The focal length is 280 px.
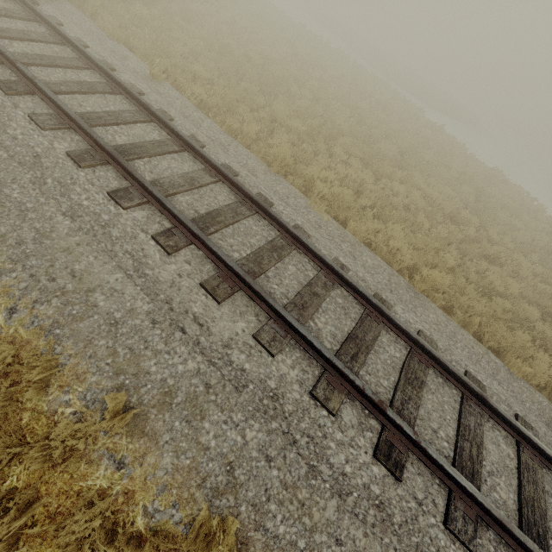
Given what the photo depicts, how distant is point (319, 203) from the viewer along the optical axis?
6.95 meters

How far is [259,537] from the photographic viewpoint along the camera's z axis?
2.53 meters

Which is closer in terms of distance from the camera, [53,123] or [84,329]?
[84,329]

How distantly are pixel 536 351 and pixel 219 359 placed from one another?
8.27 meters

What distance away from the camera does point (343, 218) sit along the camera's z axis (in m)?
7.23

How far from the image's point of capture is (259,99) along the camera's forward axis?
9.78m

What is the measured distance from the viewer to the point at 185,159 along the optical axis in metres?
5.33

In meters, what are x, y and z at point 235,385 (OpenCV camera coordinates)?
(-0.47, 1.29, 3.24)

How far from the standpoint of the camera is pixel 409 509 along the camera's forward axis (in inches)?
119

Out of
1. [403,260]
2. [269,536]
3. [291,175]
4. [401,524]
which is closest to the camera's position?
[269,536]

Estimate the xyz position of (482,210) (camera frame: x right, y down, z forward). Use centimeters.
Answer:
(885, -283, 1183)

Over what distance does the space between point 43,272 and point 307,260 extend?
3.69 m

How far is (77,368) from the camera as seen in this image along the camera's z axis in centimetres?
283

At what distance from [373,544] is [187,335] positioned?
2.95 metres

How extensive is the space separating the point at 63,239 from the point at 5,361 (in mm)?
1572

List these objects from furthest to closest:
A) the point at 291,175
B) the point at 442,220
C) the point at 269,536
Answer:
the point at 442,220
the point at 291,175
the point at 269,536

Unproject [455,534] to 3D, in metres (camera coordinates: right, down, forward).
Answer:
(1.96, 2.81, 3.01)

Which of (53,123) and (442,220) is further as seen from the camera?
(442,220)

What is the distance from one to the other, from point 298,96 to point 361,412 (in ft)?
41.5

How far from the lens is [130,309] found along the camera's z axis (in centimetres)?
331

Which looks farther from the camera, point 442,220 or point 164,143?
point 442,220

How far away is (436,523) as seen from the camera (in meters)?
3.06
